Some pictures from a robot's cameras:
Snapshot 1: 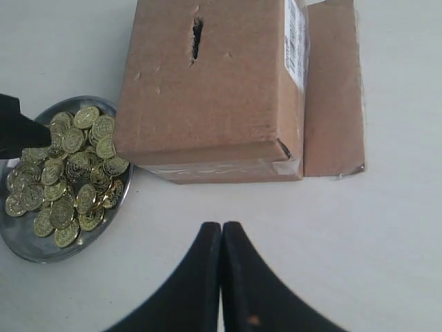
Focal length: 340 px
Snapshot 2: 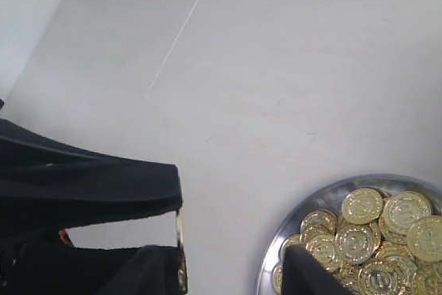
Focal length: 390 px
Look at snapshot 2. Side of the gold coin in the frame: right.
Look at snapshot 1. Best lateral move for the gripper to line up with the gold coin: left.
